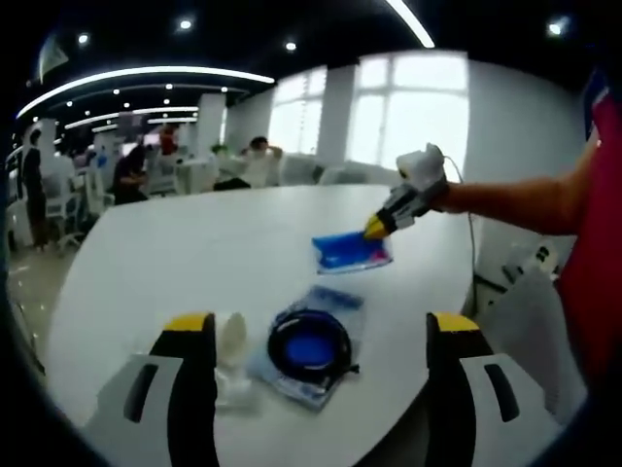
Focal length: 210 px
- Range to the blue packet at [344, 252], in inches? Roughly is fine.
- That's 14in.
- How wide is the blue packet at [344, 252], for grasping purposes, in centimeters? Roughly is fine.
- Best guess: 7cm.
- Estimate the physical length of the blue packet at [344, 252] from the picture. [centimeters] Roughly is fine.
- 13cm.
